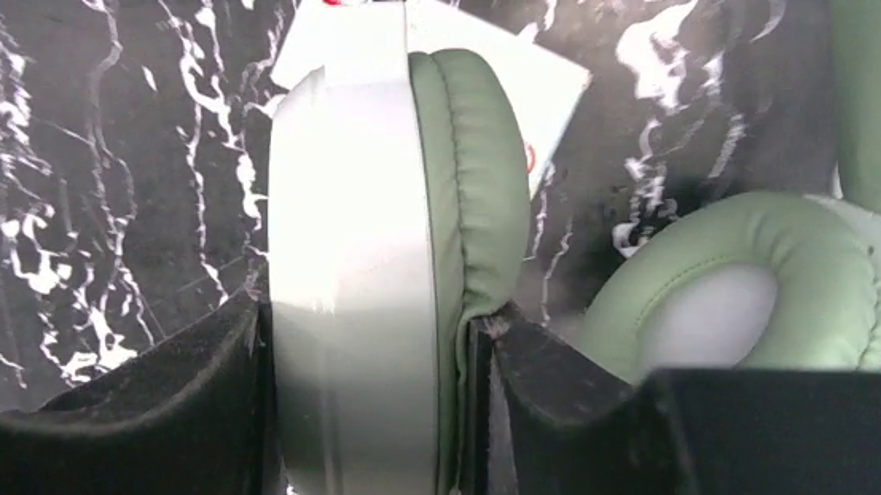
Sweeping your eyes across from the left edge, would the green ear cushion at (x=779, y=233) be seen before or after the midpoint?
after
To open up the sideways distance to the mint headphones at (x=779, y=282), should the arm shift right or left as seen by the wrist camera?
left
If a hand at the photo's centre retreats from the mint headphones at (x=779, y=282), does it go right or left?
left
